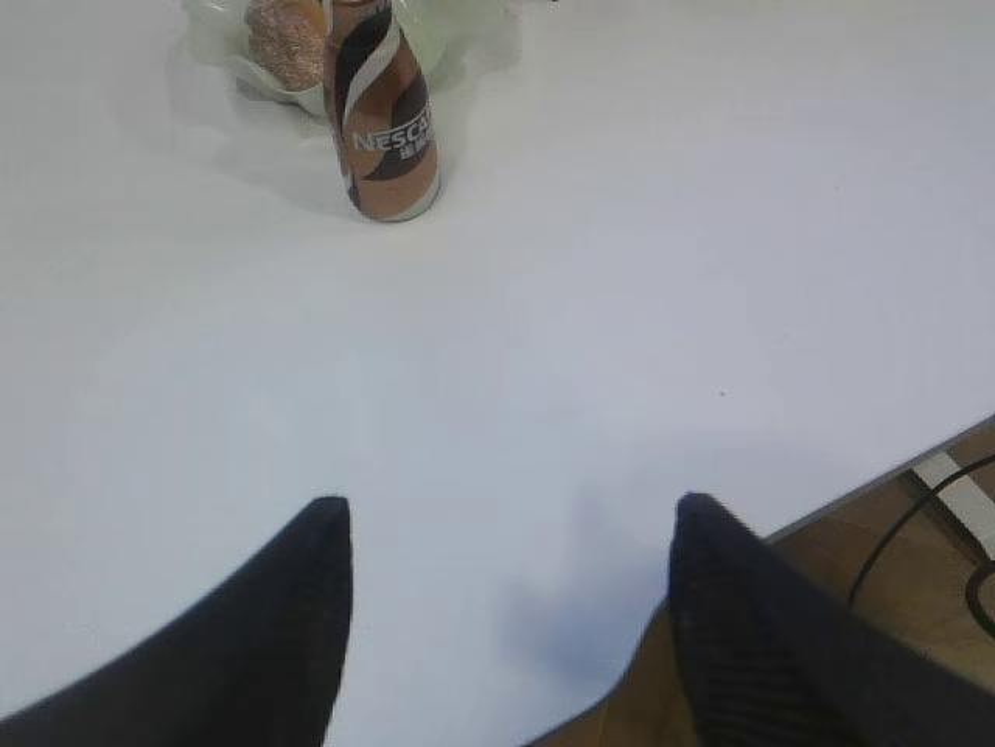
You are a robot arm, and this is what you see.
1. Give the along-axis distance from the fingertip plane to the bottle at pixel x=378, y=109.
(a) 31.6 centimetres (b) 18.5 centimetres
(a)
2. is the bottle at pixel x=378, y=109 more right than the gripper fingers
(a) No (b) Yes
(a)
